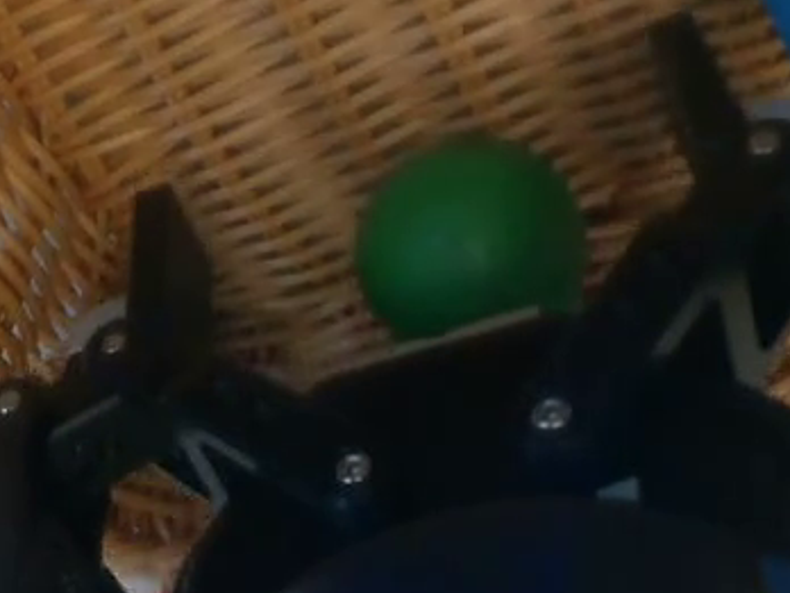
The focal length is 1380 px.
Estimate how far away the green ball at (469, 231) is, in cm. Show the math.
Physical size: about 4.2 cm
Endpoints: (355, 255), (577, 209)
Size in pixels = sqrt((577 - 355)^2 + (255 - 209)^2) = 227 px
Depth = focal length * physical size / size in pixels = 1380 * 4.2 / 227 = 25.5 cm
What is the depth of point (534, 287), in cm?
24.6
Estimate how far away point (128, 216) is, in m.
0.294
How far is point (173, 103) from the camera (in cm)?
27.8
